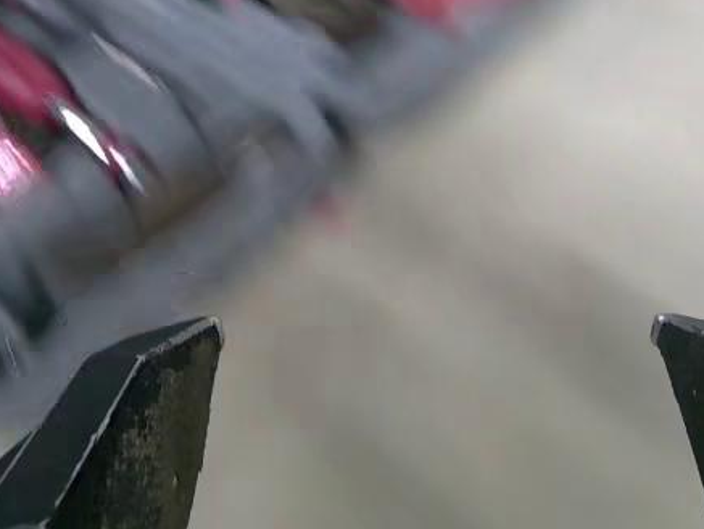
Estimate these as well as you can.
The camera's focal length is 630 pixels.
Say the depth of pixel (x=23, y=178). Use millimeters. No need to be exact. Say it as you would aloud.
one hundred ninety-four millimetres

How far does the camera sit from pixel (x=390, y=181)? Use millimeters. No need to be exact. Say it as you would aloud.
one hundred ninety-three millimetres

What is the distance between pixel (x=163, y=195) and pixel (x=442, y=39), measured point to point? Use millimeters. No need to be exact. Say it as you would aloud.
one hundred millimetres

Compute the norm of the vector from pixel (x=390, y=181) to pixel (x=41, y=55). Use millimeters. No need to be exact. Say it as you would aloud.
one hundred thirty-five millimetres

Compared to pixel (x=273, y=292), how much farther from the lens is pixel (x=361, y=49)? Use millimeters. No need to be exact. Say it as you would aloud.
thirty-four millimetres

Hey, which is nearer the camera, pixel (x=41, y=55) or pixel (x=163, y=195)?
pixel (x=163, y=195)

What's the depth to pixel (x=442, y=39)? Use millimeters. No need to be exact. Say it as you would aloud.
two hundred five millimetres

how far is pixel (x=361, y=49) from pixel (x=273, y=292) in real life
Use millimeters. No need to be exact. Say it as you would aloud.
eighty-eight millimetres

